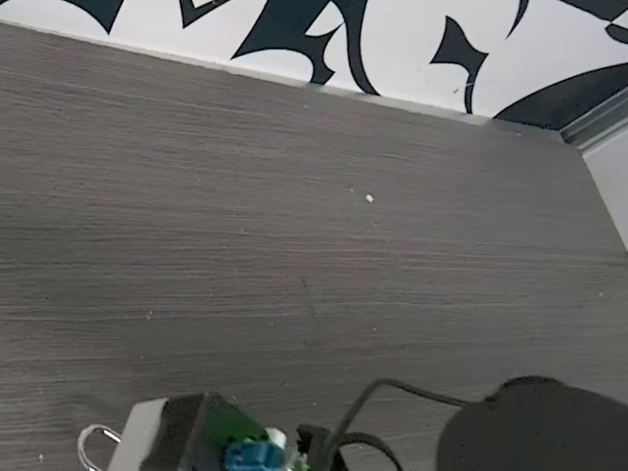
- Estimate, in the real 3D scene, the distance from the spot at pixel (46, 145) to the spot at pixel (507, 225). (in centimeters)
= 48.8
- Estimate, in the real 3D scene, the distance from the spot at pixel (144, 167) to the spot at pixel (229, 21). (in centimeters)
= 16.6
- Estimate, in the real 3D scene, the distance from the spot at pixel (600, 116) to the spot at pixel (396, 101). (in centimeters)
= 31.9
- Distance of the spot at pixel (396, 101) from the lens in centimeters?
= 72.9
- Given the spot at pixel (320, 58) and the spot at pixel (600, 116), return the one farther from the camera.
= spot at pixel (600, 116)
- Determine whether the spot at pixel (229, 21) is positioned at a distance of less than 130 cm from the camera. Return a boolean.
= true
